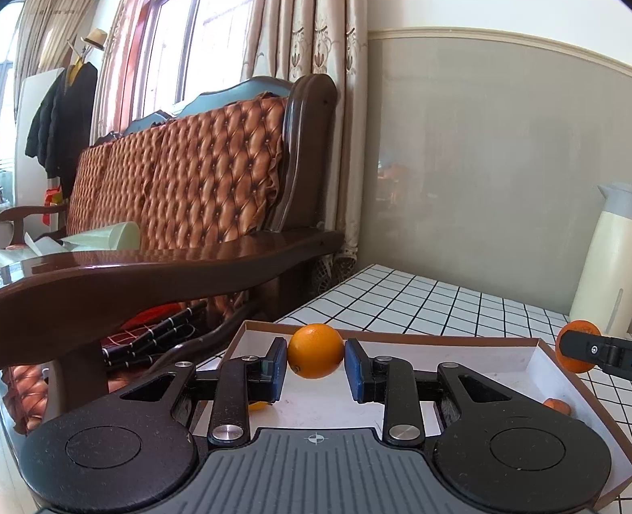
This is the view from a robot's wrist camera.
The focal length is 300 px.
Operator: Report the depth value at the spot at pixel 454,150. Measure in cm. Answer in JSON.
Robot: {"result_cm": 54.6}
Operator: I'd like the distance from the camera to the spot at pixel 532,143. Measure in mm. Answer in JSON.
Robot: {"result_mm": 451}
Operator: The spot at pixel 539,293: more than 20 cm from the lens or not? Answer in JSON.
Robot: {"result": true}
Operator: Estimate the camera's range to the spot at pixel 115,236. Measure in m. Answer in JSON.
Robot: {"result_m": 0.706}
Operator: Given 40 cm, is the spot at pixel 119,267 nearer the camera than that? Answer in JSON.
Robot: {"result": true}
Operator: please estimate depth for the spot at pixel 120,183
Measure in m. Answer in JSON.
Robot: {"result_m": 0.905}
